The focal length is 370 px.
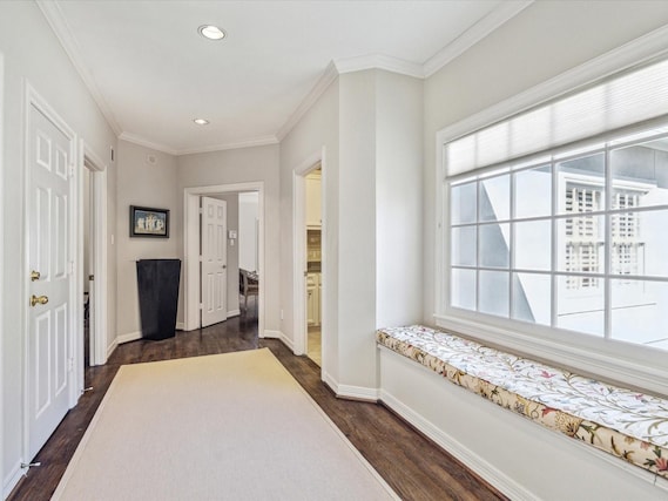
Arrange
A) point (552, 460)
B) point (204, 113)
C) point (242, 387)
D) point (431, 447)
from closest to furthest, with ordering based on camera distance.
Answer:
point (552, 460), point (431, 447), point (242, 387), point (204, 113)

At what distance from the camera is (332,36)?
247 centimetres

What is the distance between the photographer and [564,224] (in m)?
1.88

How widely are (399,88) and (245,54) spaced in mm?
1154

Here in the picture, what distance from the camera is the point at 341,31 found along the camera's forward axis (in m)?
2.40

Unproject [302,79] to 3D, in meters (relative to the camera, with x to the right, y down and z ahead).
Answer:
(-0.26, -1.43, 3.10)

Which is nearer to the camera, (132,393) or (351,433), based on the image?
(351,433)

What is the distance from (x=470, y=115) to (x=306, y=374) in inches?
98.7

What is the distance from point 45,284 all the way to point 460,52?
298 centimetres

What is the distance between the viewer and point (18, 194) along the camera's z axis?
1871 mm

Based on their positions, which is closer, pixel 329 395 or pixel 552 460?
pixel 552 460

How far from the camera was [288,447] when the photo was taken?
2.13 metres

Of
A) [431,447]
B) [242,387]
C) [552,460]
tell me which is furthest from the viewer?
[242,387]

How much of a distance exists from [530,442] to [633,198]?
1.15 metres

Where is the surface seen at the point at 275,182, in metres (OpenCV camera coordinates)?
(-0.73, -0.86, 4.71)

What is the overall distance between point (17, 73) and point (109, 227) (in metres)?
2.48

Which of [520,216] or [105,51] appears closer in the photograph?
[520,216]

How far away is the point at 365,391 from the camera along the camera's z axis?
277 centimetres

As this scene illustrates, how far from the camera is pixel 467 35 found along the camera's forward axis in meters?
2.35

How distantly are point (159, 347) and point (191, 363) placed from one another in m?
0.82

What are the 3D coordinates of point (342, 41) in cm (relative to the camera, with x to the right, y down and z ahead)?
(6, -142, 252)

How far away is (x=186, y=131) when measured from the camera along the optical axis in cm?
442

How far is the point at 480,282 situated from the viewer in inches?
94.7
